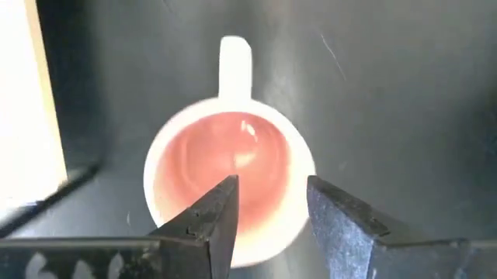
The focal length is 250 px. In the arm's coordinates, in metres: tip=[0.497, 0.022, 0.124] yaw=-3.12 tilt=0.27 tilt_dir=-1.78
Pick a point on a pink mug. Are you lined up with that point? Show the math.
Pink mug: at (225, 147)
Going straight down, the gripper lands at: (254, 153)
Error right in the picture ~ -0.025 m
Error up in the picture ~ 0.005 m
Picture right, in the arm's axes = (cos(yaw), sin(yaw)) = (cos(-3.12), sin(-3.12)) = (-1.000, -0.022)
Picture up, in the arm's axes = (-sin(yaw), cos(yaw)) = (0.022, -1.000)
Move = error right * picture right + error up * picture up = -0.025 * (-1.000, -0.022) + 0.005 * (0.022, -1.000) = (0.025, -0.004) m
Target = tip + move = (0.497, 0.022) + (0.025, -0.004) = (0.522, 0.018) m
Length of the move = sqrt(0.025**2 + (-0.004)**2) = 0.025 m
Lined up (within 0.02 m)? 0.025 >= 0.02, so no
